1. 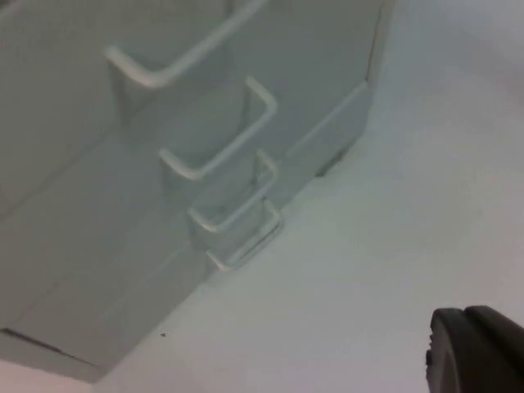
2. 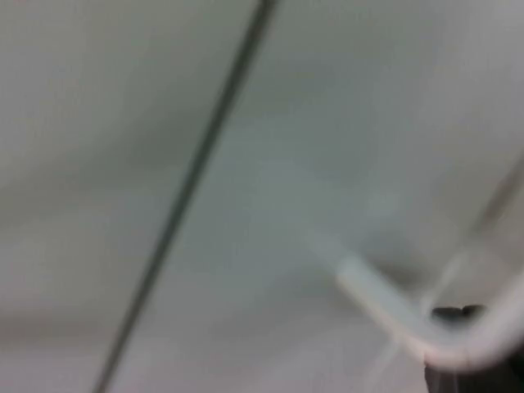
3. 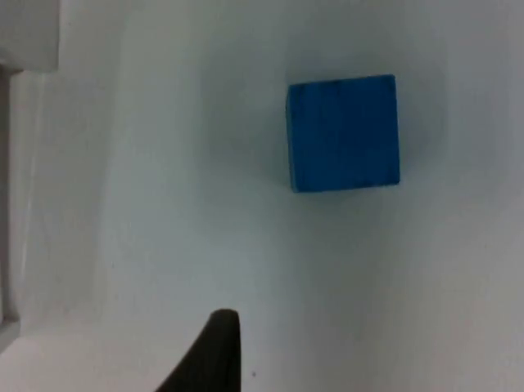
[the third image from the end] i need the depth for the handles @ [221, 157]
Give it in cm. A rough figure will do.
Approximately 27 cm

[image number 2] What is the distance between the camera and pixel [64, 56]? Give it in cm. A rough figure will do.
Approximately 9 cm

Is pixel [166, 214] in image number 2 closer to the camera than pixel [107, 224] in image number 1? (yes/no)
Yes

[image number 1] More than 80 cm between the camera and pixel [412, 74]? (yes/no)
No

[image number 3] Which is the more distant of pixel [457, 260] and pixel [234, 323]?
Pixel [457, 260]

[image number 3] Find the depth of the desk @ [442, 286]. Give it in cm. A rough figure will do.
Approximately 28 cm

